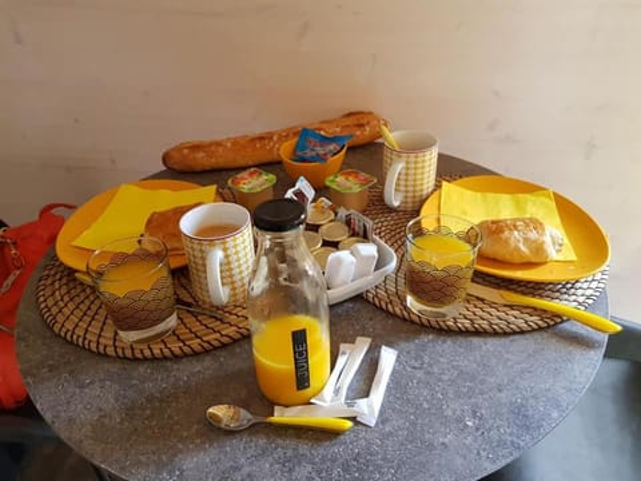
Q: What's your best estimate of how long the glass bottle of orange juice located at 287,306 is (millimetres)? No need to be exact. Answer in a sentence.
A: Measured along its longest side, the glass bottle of orange juice located at 287,306 is about 211 mm.
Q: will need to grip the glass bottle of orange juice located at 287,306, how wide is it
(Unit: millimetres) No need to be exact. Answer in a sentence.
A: Width-wise, the glass bottle of orange juice located at 287,306 comes in at 83 mm.
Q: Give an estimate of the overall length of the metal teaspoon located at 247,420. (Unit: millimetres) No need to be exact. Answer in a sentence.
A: Physically, the metal teaspoon located at 247,420 is about 152 mm in length.
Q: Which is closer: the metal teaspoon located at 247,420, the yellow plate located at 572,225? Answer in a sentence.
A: Between the metal teaspoon located at 247,420 and the yellow plate located at 572,225, the one more in the foreground is the metal teaspoon.
